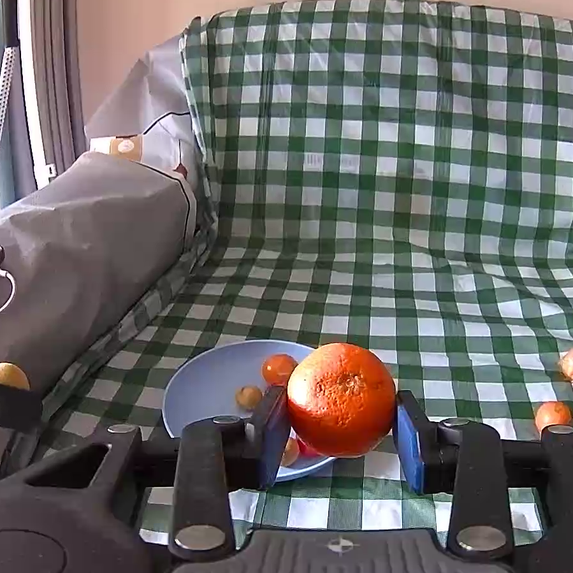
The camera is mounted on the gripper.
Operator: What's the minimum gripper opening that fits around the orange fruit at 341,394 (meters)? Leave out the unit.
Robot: 0.03
